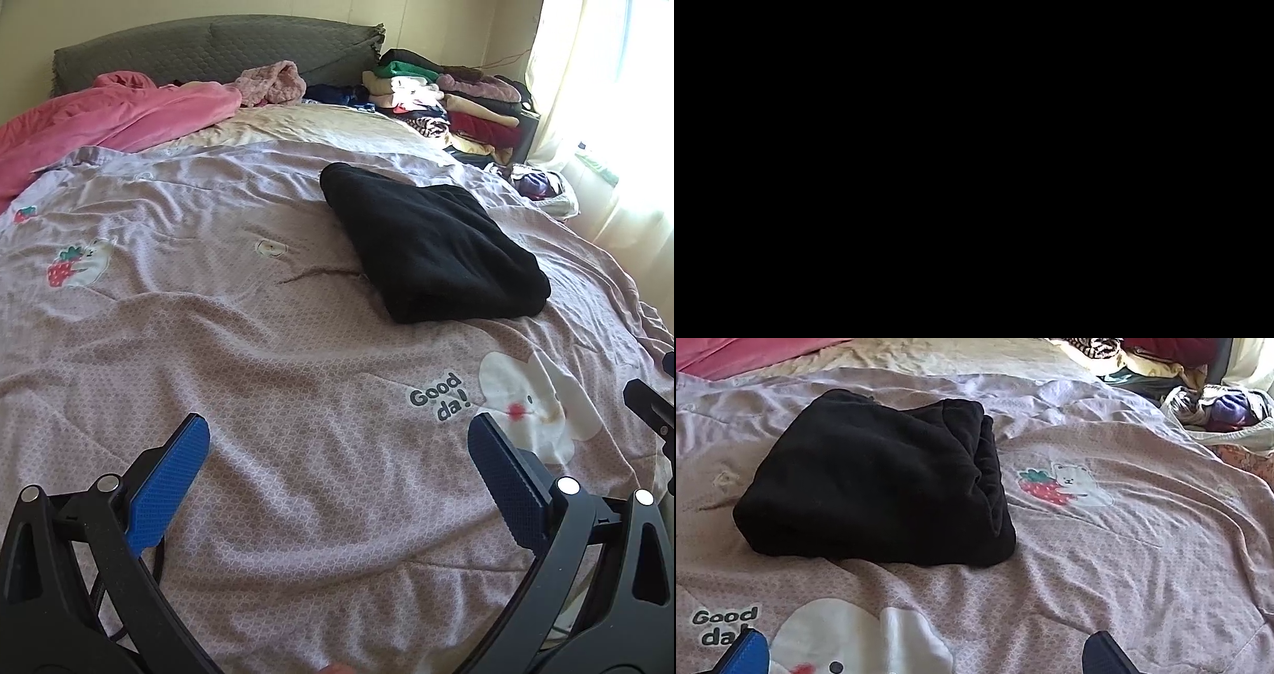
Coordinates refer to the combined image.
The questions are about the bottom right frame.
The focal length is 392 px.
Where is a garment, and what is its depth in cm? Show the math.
Location: (879, 485)
Edge pixels: (756, 470), (1003, 485)
Apparent size = √((1003 − 756)² + (485 − 470)²) = 247 px
True size ≈ 18.4 cm
Distance from the camera = focal length × true size / apparent size = 392 × 18.4 / 247 = 29.2 cm
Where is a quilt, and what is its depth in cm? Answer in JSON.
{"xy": [1152, 567], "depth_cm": 26.5}
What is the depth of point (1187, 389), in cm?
132.2
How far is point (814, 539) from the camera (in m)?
0.263
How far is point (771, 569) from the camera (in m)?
0.257
